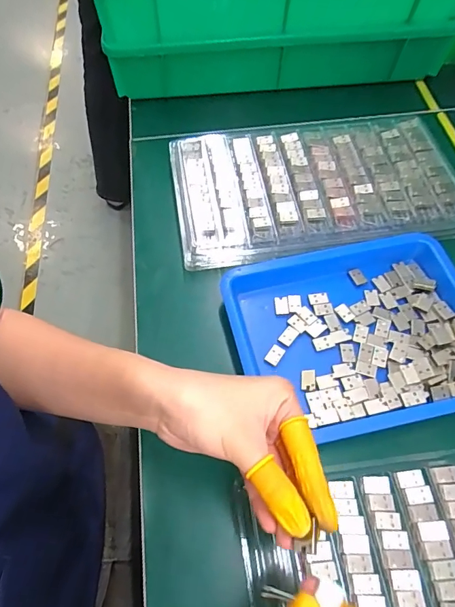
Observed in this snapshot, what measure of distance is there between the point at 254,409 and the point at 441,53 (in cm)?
54.1

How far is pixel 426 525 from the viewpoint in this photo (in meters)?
0.297

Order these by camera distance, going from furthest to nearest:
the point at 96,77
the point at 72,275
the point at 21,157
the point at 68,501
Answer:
1. the point at 21,157
2. the point at 72,275
3. the point at 96,77
4. the point at 68,501

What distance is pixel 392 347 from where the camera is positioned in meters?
0.371

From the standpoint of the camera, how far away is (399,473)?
31.5cm

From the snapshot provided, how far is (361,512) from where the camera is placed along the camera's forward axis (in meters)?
0.301

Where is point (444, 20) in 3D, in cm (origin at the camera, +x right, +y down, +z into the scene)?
(25.1, -32.8, 51.8)

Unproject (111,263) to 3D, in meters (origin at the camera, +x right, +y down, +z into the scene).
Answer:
(-0.389, -0.130, 1.368)

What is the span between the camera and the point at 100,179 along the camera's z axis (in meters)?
1.436

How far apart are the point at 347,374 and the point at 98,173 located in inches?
51.09

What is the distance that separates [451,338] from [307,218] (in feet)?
0.575

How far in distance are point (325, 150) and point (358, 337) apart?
22.4 centimetres

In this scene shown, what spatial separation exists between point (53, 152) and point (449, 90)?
1482 millimetres

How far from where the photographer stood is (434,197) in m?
0.438

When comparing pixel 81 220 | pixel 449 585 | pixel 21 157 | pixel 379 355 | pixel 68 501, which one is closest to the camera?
pixel 449 585

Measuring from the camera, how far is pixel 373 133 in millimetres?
494

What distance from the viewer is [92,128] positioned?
51.05 inches

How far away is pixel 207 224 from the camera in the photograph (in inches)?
16.64

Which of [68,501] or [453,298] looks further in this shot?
[453,298]

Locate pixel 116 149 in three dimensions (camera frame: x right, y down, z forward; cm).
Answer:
(-34.7, -47.6, 130.4)

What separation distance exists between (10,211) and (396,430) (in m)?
1.607

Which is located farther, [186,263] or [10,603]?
[186,263]

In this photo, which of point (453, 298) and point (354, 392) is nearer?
point (354, 392)
